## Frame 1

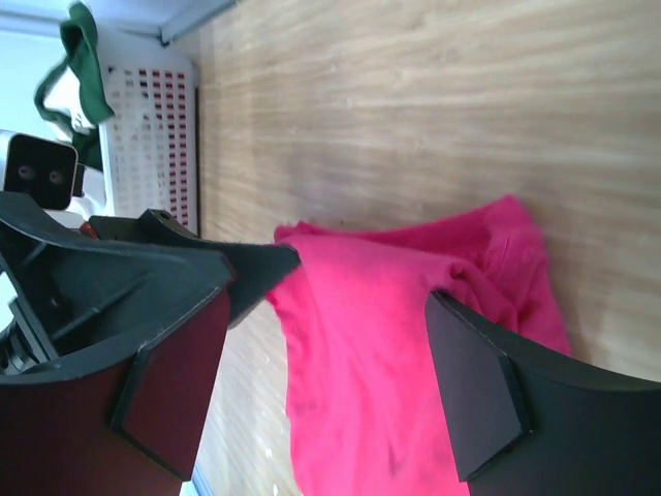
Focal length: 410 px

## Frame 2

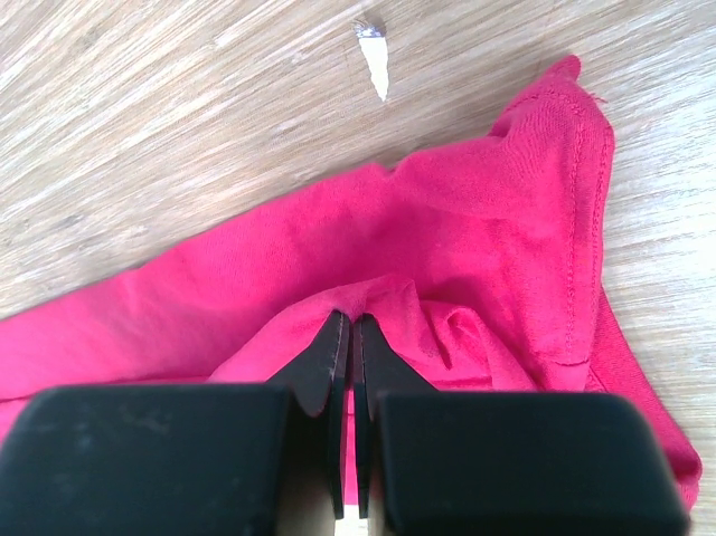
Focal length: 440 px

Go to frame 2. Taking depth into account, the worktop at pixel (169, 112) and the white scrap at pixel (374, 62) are 11 centimeters apart.
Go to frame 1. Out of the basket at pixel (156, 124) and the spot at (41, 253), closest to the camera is the spot at (41, 253).
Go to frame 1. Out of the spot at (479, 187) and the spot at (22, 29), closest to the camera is the spot at (479, 187).
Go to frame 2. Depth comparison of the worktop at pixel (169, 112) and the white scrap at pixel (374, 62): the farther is the worktop.
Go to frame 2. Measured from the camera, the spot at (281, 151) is 20 centimeters away.
